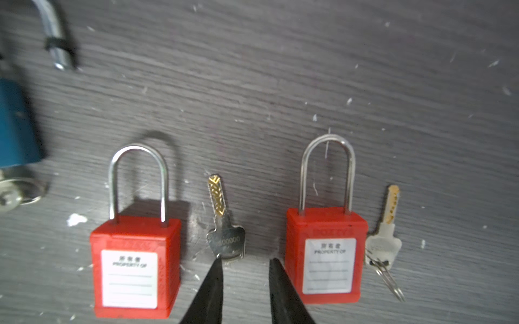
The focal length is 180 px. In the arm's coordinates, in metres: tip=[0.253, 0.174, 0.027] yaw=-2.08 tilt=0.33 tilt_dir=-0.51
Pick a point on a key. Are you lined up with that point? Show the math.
Key: pixel (226, 238)
Spot straight below the gripper: (245, 244)
Error right in the image: about -0.012 m
Error up in the image: about 0.005 m
Image right, in the arm's axes = (cos(yaw), sin(yaw)) = (cos(-2.08), sin(-2.08)) = (-0.487, -0.873)
Image up, in the arm's axes = (-sin(yaw), cos(yaw)) = (0.873, -0.487)
Move = error right * image right + error up * image up = -0.012 * (-0.487, -0.873) + 0.005 * (0.873, -0.487) = (0.010, 0.008) m
New position = tip + move = (0.253, 0.174) + (0.010, 0.008) = (0.263, 0.182) m
Length of the move = sqrt(0.010^2 + 0.008^2) = 0.013 m
Lined up (within 0.02 m)? 0.013 < 0.02, so yes
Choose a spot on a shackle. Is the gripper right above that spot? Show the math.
Shackle: pixel (330, 137)
Spot straight below the gripper: (245, 244)
Error right in the image: about 0.044 m
Error up in the image: about 0.062 m
Image right, in the arm's axes = (cos(yaw), sin(yaw)) = (cos(-2.08), sin(-2.08)) = (-0.487, -0.873)
Image up, in the arm's axes = (-sin(yaw), cos(yaw)) = (0.873, -0.487)
Move = error right * image right + error up * image up = 0.044 * (-0.487, -0.873) + 0.062 * (0.873, -0.487) = (0.033, -0.069) m
New position = tip + move = (0.253, 0.174) + (0.033, -0.069) = (0.286, 0.105) m
Length of the move = sqrt(0.033^2 + (-0.069)^2) = 0.076 m
Lined up (within 0.02 m)? 0.076 >= 0.02, so no
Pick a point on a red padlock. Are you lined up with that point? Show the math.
Red padlock: pixel (136, 244)
Spot straight below the gripper: (245, 244)
Error right in the image: about -0.055 m
Error up in the image: about 0.013 m
Image right, in the arm's axes = (cos(yaw), sin(yaw)) = (cos(-2.08), sin(-2.08)) = (-0.487, -0.873)
Image up, in the arm's axes = (-sin(yaw), cos(yaw)) = (0.873, -0.487)
Move = error right * image right + error up * image up = -0.055 * (-0.487, -0.873) + 0.013 * (0.873, -0.487) = (0.038, 0.042) m
New position = tip + move = (0.253, 0.174) + (0.038, 0.042) = (0.291, 0.216) m
Length of the move = sqrt(0.038^2 + 0.042^2) = 0.057 m
Lined up (within 0.02 m)? 0.057 >= 0.02, so no
